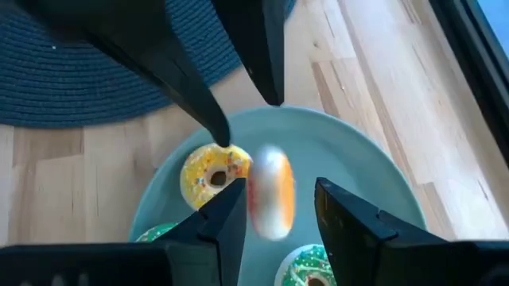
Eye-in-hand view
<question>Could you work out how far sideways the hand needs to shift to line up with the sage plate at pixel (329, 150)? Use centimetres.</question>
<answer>right by 4.3 centimeters</answer>
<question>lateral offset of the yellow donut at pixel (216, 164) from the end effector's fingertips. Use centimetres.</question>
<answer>left by 3.8 centimeters</answer>
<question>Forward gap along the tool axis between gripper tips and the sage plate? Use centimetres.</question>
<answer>approx. 8.5 centimeters</answer>
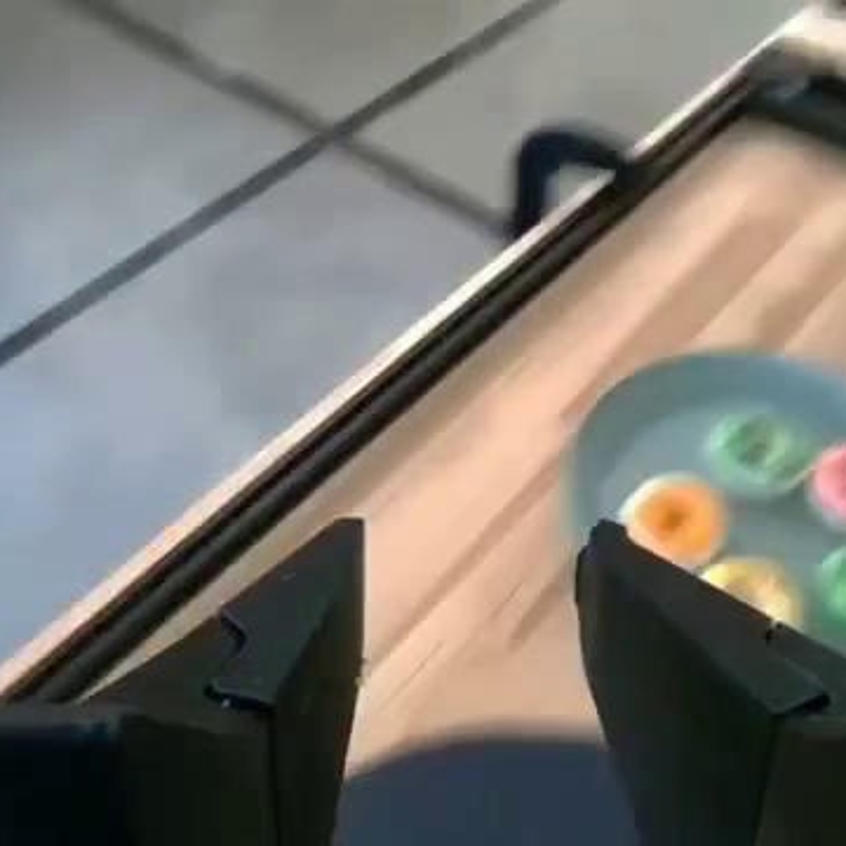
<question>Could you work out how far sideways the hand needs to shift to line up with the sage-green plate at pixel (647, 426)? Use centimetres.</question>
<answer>right by 11.8 centimeters</answer>
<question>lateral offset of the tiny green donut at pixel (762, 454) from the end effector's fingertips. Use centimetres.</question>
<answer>right by 17.7 centimeters</answer>
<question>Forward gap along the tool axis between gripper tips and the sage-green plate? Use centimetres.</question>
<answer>approx. 30.1 centimeters</answer>
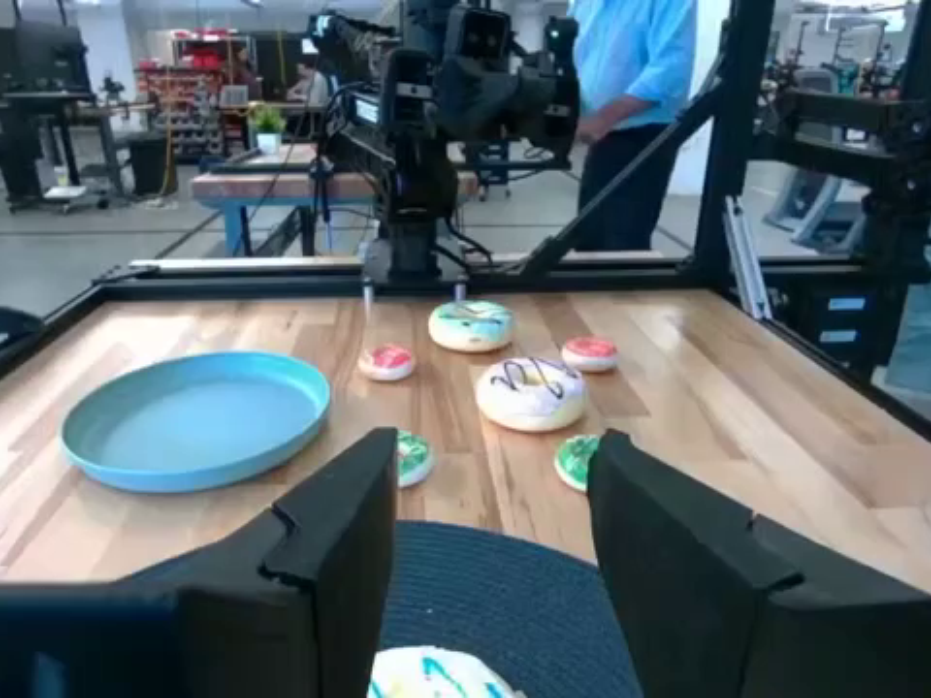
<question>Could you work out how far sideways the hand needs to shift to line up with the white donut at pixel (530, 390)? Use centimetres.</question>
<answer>right by 5.1 centimeters</answer>
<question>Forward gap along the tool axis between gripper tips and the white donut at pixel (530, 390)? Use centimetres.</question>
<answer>approx. 33.1 centimeters</answer>
